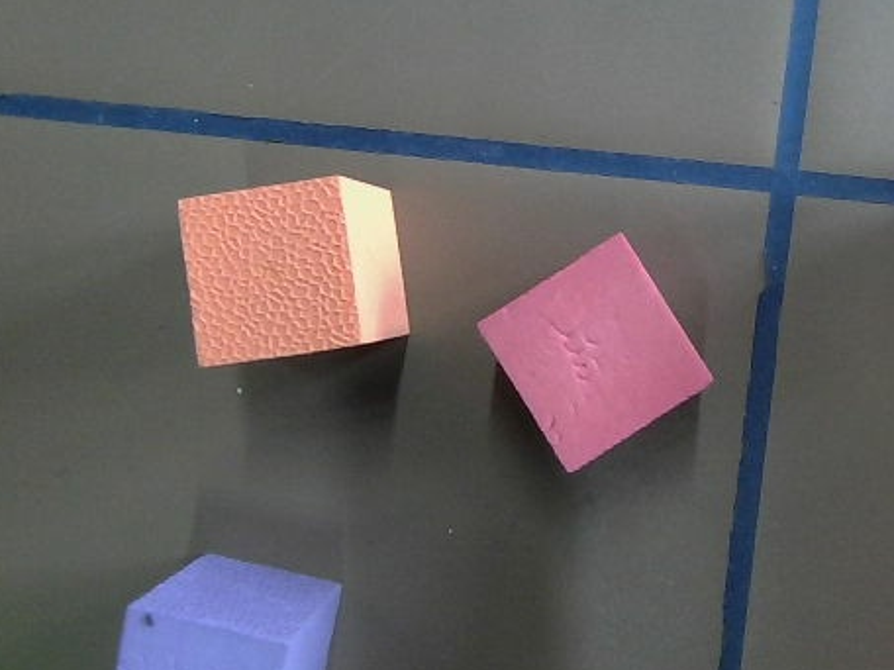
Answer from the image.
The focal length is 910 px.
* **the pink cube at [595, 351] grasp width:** 5.8cm.
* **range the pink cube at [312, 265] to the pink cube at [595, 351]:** 10.3cm.
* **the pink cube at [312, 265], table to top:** 6.1cm.
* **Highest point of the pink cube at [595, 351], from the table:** 5.9cm.
